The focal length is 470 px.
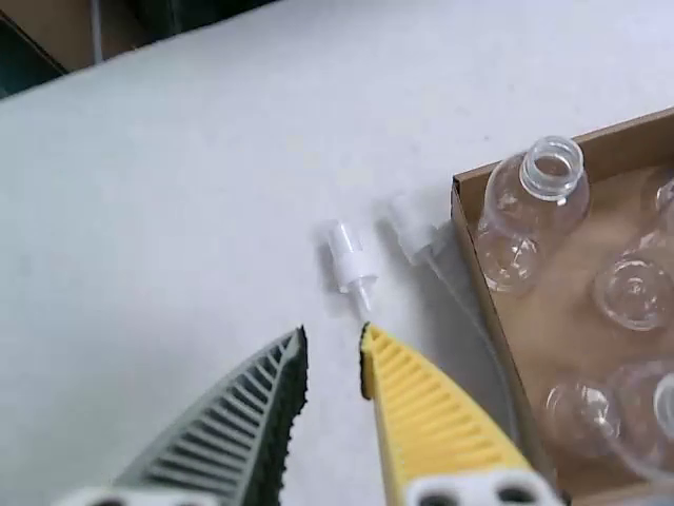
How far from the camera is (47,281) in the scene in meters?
0.35

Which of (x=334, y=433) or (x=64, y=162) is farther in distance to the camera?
(x=64, y=162)

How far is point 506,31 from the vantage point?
33.7 centimetres

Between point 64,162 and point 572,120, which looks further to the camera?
point 64,162

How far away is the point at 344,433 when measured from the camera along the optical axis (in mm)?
266

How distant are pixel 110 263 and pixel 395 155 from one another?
217 mm

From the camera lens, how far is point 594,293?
259mm

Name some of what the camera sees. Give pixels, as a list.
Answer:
- box wall [494,317]

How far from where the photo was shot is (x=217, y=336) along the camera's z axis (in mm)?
303

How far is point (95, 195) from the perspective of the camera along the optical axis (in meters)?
0.37

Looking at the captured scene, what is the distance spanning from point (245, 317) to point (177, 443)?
21.6cm

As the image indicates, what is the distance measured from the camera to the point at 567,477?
0.23 m

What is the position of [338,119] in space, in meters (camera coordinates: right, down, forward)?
(0.000, -0.098, 0.345)

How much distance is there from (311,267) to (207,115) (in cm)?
16.3

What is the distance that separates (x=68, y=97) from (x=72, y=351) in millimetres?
237

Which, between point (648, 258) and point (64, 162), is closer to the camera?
point (648, 258)

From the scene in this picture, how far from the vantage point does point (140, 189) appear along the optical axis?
1.195ft

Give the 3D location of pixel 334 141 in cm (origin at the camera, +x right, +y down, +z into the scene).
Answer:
(-0.3, -8.1, 33.9)
